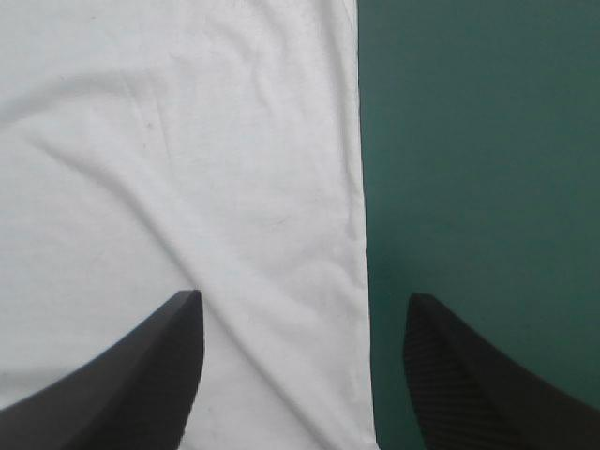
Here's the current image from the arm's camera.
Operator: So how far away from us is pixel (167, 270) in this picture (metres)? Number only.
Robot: 0.312
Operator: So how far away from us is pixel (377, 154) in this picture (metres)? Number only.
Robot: 0.303
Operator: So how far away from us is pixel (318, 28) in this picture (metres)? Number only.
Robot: 0.310
